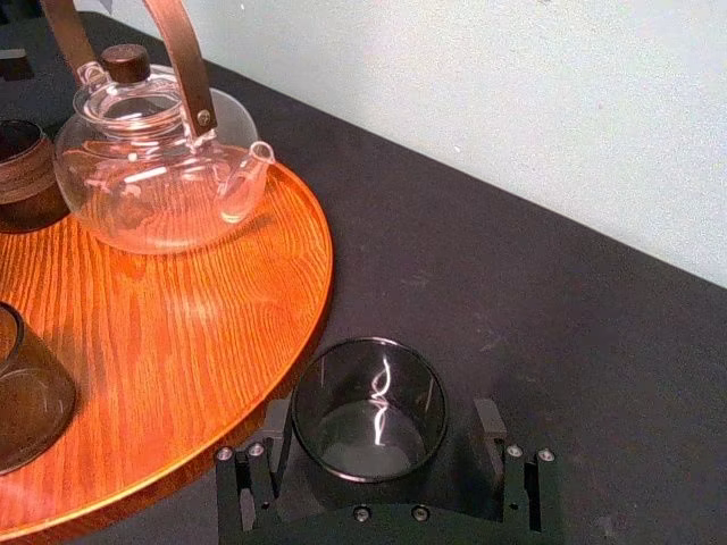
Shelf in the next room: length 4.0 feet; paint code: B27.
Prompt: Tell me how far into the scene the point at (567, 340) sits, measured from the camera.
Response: Roughly 27.8 centimeters

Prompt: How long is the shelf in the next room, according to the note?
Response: 4.0 feet

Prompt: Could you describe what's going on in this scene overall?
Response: A clear teapot with a brown handle sits on a round, orange wooden tray, along with some dark see-through cups. Another dark glass cup stands off the tray on a black surface, between the fingers of a gripper. A pale wall rises behind it all.

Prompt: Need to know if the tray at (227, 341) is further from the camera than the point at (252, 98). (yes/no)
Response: No

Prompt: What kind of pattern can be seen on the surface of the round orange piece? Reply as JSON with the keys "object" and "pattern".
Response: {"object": "round orange tray", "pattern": "wood grain lines"}

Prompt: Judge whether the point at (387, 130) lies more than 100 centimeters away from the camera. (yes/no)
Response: No

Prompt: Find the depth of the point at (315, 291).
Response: Roughly 29.9 centimeters

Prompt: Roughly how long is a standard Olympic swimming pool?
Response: 50 metres

